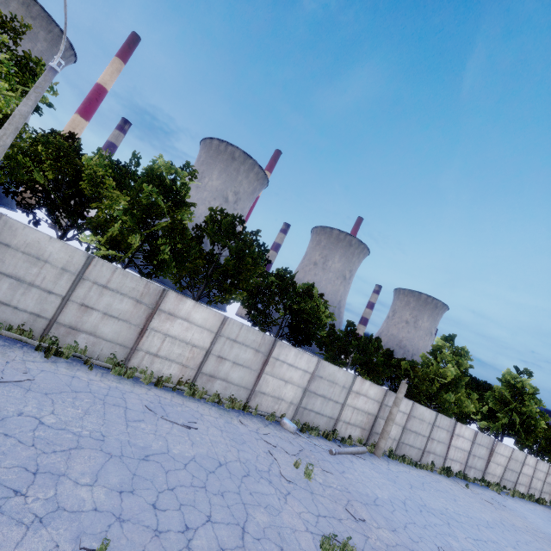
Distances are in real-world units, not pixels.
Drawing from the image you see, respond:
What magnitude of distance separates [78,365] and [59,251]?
4.26m

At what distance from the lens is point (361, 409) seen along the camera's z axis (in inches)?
675

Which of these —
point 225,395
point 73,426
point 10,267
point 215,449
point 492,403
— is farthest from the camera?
point 492,403

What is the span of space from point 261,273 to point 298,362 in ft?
20.4

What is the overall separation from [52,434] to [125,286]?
5938mm

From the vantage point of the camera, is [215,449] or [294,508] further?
[215,449]

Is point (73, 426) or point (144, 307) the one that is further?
point (144, 307)

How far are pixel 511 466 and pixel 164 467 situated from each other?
32.5 m

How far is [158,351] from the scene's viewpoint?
1206 cm

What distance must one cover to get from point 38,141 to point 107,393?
12100 mm

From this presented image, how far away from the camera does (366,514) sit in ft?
31.2

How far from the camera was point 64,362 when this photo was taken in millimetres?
9719

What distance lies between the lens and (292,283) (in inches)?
881

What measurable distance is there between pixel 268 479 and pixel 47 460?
19.8ft

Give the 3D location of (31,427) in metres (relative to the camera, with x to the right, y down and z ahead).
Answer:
(-5.56, 3.46, 6.27)

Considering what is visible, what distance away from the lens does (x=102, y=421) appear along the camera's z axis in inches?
302

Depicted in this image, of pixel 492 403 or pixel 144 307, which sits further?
pixel 492 403

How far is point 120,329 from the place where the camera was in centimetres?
1134

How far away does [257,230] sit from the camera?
17562 millimetres

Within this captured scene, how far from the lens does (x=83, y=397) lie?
327 inches

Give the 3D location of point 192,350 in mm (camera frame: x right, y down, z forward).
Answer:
(-3817, 3461, 12656)

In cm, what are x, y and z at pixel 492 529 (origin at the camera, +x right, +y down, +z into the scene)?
(1084, 1273, 1379)

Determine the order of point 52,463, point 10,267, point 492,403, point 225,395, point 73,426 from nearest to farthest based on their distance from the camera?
point 52,463 < point 73,426 < point 10,267 < point 225,395 < point 492,403
